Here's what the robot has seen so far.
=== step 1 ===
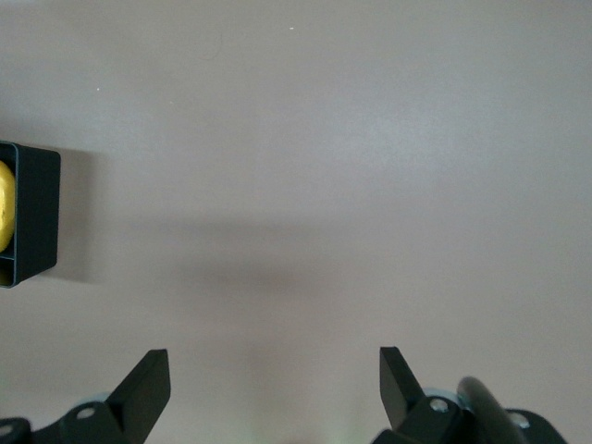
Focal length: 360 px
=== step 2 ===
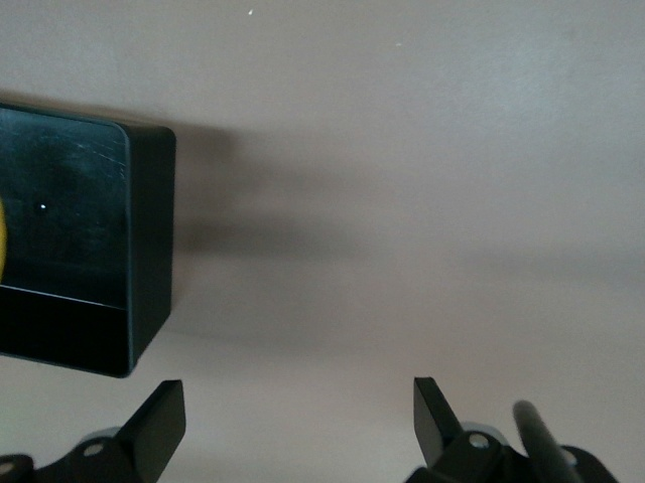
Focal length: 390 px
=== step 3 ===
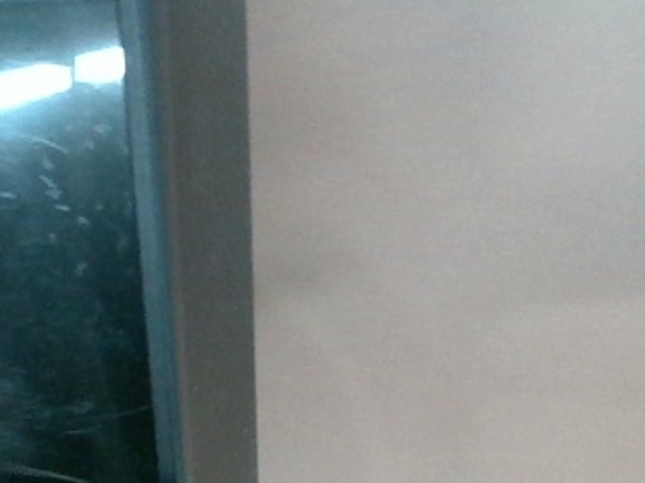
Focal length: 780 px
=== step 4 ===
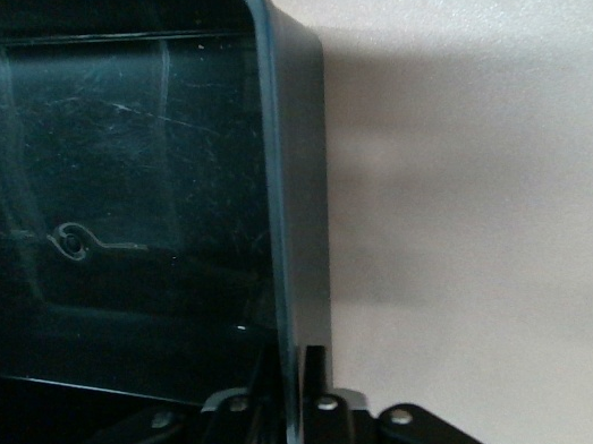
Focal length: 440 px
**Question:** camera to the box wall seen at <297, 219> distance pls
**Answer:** Roughly 140 mm

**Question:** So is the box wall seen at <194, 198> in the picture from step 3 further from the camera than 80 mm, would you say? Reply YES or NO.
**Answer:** YES

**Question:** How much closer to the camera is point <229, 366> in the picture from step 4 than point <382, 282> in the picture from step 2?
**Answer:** 161 mm

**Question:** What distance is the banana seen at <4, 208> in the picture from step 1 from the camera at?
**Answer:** Roughly 572 mm

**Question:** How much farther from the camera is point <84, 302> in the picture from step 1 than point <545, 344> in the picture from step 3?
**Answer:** 397 mm

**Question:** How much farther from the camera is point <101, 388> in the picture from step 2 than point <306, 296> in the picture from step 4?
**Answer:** 364 mm

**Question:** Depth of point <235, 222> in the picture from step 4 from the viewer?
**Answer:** Roughly 244 mm

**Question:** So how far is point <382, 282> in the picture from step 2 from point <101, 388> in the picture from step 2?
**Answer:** Roughly 405 mm

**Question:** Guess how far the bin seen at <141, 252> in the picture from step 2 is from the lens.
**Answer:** Roughly 350 mm

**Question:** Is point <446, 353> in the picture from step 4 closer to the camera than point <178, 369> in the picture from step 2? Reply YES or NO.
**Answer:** YES

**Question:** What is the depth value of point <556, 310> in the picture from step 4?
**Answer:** Roughly 208 mm

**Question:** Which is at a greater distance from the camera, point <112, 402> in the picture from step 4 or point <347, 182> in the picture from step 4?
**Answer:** Point <112, 402> in the picture from step 4

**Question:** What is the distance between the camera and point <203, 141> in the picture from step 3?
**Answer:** Roughly 126 mm

